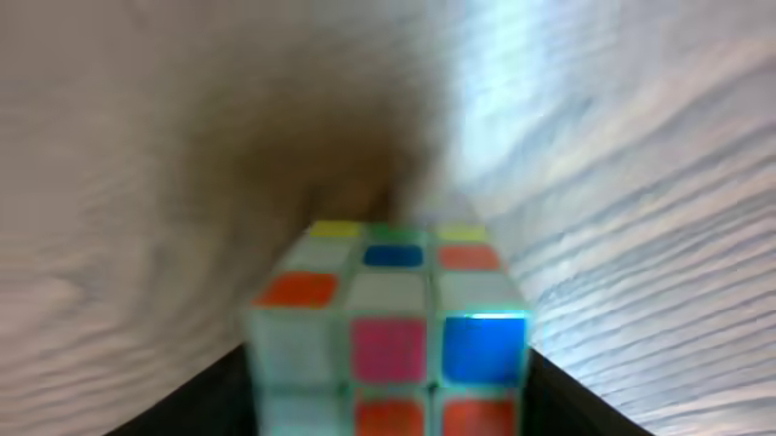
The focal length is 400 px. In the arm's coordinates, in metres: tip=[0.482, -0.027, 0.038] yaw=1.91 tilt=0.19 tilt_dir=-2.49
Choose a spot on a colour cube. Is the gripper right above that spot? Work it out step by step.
Colour cube: at (394, 339)
Where the gripper would land: (385, 358)
Gap right in the picture ≈ 0.003 m
Gap up in the picture ≈ 0.011 m
Picture right, in the arm's axes = (cos(yaw), sin(yaw)) = (cos(1.91), sin(1.91)) = (-0.333, 0.943)
Picture up, in the arm's axes = (-sin(yaw), cos(yaw)) = (-0.943, -0.333)
Move = gap right × picture right + gap up × picture up = 0.003 × (-0.333, 0.943) + 0.011 × (-0.943, -0.333) = (-0.011, -0.001) m
New position = tip + move = (0.482, -0.027) + (-0.011, -0.001) = (0.471, -0.028) m
Distance to move = √((-0.011)² + (-0.001)²) = 0.011 m
Lined up (within 0.02 m)? 0.011 < 0.02, so yes
